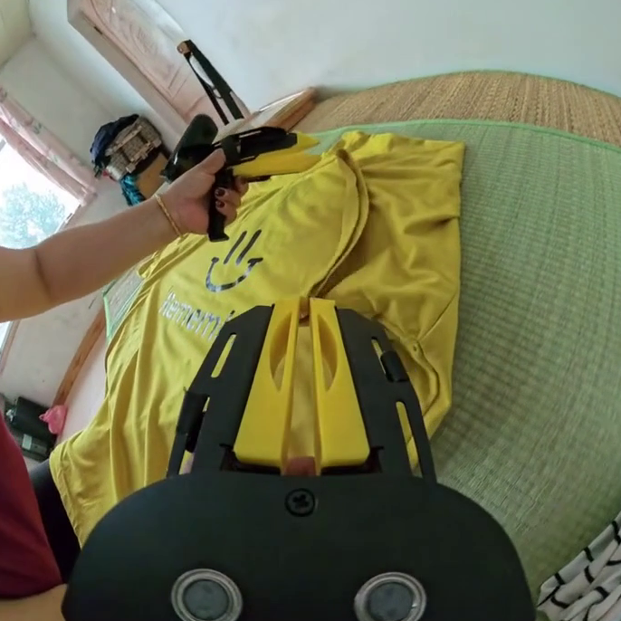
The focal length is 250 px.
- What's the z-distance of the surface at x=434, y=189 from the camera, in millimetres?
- 234 mm from the camera.
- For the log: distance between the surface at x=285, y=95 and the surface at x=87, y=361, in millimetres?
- Approximately 3422 mm.
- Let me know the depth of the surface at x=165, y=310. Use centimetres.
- 41.3 cm, roughly.
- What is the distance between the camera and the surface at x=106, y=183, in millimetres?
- About 1933 mm.
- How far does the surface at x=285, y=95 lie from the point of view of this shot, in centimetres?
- Estimated at 73.4 cm.
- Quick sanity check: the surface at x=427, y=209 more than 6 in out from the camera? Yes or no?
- Yes
